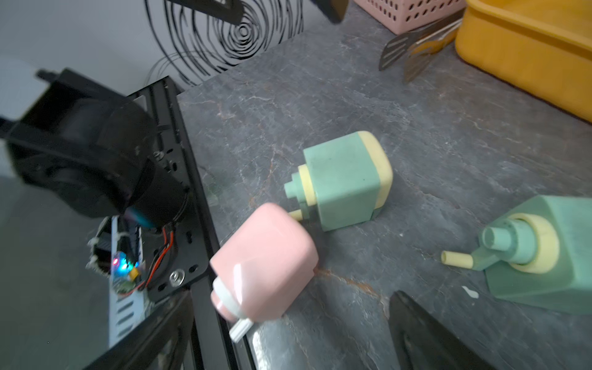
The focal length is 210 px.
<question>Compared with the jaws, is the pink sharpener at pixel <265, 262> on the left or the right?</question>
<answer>Left</answer>
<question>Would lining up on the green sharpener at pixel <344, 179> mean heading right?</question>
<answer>Yes</answer>
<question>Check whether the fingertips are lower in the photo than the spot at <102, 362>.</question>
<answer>No</answer>
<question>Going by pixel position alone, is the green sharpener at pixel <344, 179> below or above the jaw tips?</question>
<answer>Above</answer>
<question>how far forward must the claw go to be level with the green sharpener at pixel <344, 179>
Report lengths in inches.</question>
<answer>3.3 inches</answer>
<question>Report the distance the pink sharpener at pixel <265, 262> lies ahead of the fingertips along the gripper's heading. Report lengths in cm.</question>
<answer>4.0 centimetres</answer>
